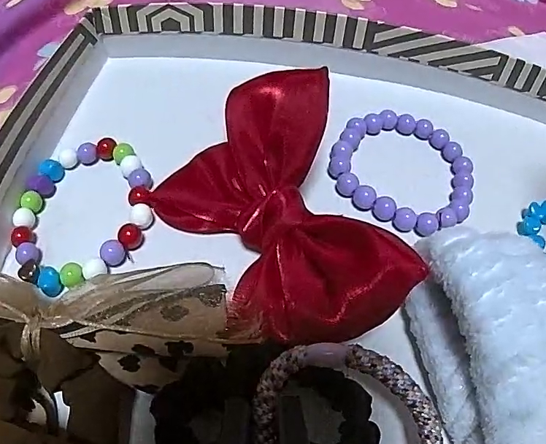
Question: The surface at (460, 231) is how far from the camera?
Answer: Roughly 13.5 centimeters.

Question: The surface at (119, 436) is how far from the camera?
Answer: Roughly 12.6 centimeters.

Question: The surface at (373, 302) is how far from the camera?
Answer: Roughly 13.1 centimeters.

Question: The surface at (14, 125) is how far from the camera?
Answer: Roughly 16.5 centimeters.

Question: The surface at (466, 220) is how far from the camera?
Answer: Roughly 18.5 centimeters.

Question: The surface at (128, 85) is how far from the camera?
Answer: Roughly 22.4 centimeters.

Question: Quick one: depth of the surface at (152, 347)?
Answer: Roughly 12.2 centimeters.

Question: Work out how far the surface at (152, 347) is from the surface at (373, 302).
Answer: Roughly 6.7 centimeters.

